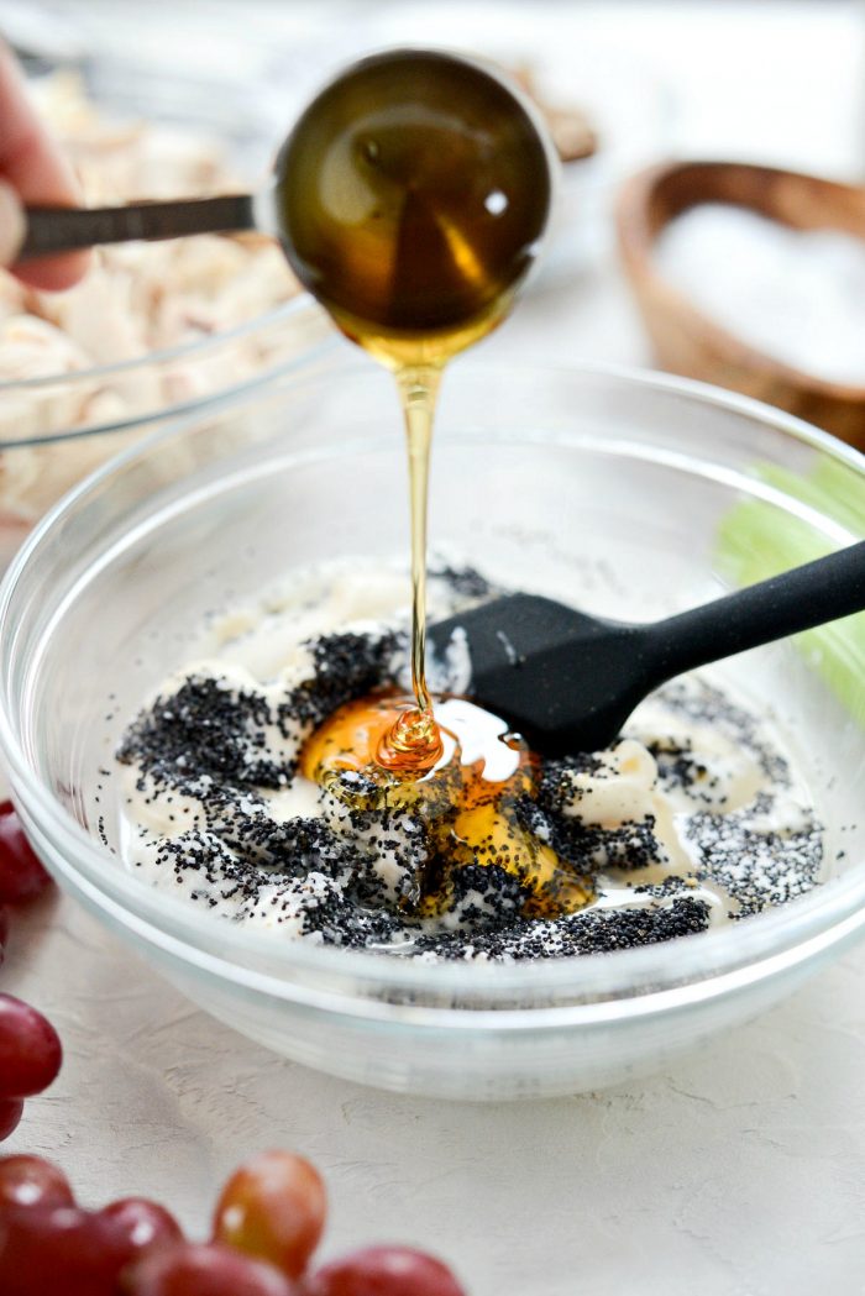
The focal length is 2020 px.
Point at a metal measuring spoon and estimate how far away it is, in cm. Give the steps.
Location: (376, 193)
Edge pixels: (22, 247), (551, 169)
Apparent span = √((551 − 22)² + (247 − 169)²) = 535 px
Actual span ≈ 9.9 cm
Distance from the camera = focal length × actual span ÷ apparent span = 2020 × 9.9 ÷ 535 = 37.4 cm
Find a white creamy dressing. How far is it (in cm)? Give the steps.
Location: (585, 795)
Edge pixels: (119, 769), (808, 811)
Apparent span = √((808 − 119)² + (811 − 769)²) = 690 px
Actual span ≈ 14.0 cm
Distance from the camera = focal length × actual span ÷ apparent span = 2020 × 14.0 ÷ 690 = 41.0 cm
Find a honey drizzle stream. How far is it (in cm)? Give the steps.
Location: (420, 722)
Edge pixels: (413, 769), (420, 368)
Apparent span = √((420 − 413)² + (769 − 368)²) = 401 px
Actual span ≈ 7.7 cm
Distance from the camera = focal length × actual span ÷ apparent span = 2020 × 7.7 ÷ 401 = 38.8 cm
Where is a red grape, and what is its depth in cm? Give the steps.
Location: (272, 1211)
Edge pixels: (267, 1153), (278, 1268)
Apparent span = √((278 − 267)² + (1268 − 1153)²) = 116 px
Actual span ≈ 1.8 cm
Distance from the camera = focal length × actual span ÷ apparent span = 2020 × 1.8 ÷ 116 = 31.3 cm
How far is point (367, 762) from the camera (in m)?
0.398
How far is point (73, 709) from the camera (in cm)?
41.1
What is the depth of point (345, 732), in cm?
40.9
